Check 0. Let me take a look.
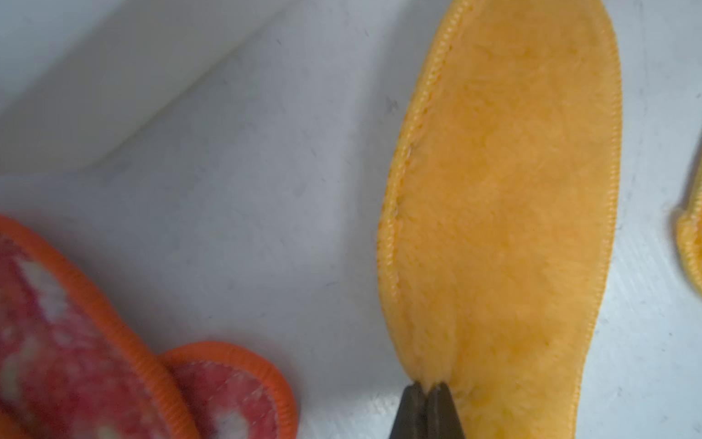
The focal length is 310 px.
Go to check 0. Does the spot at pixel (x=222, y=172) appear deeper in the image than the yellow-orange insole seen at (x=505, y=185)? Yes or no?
yes
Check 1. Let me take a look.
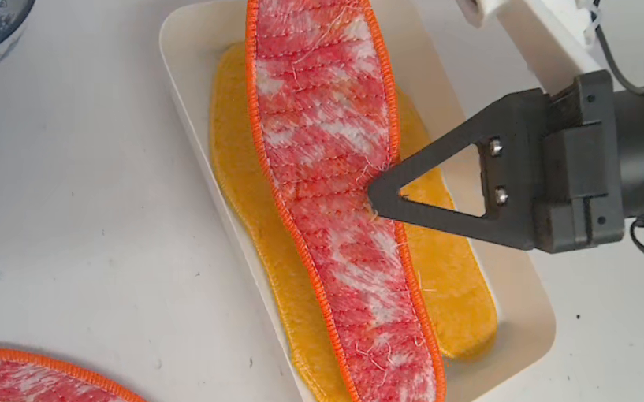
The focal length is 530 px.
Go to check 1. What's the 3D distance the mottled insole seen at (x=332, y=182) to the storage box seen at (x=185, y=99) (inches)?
Estimated: 5.0 in.
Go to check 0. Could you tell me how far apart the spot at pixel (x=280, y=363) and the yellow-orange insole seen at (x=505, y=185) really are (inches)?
It comes to 4.0 in.
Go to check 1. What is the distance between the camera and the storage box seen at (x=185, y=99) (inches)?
14.0 in.
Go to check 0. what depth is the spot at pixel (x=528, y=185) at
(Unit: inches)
About 3.8 in.
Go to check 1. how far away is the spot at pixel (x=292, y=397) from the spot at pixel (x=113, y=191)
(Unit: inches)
Best guess: 6.4 in.
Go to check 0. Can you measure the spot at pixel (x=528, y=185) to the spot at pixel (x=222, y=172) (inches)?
roughly 4.2 in
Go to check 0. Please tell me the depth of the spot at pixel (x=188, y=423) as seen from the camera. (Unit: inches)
That's 4.4 in.
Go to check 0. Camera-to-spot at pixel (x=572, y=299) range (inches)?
Somewhere near 4.0 in.
